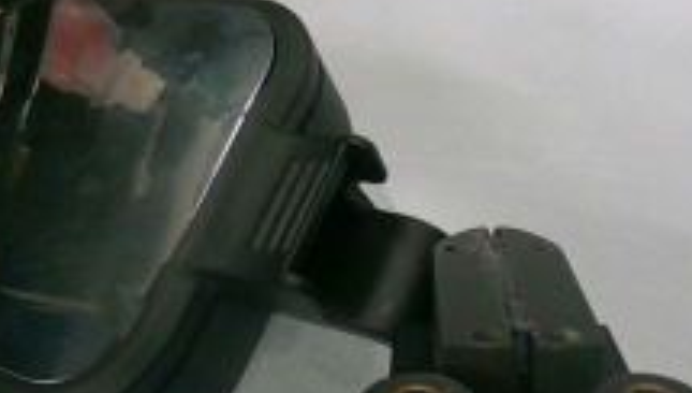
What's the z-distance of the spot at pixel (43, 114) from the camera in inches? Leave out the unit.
5.1
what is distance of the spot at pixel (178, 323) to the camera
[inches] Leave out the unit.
4.1
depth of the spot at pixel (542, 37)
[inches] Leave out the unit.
8.3
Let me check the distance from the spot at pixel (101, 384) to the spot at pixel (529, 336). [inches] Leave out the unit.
2.4
